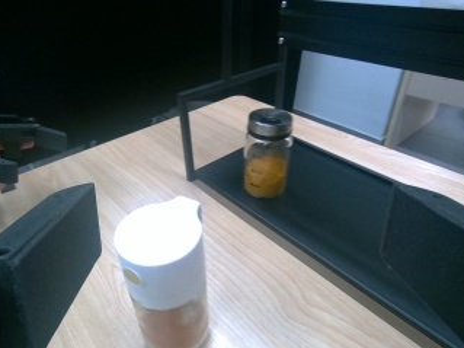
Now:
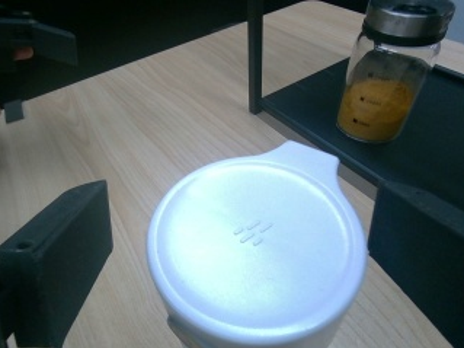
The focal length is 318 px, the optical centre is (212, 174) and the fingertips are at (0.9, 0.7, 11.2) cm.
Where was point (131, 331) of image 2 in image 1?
[104, 327]
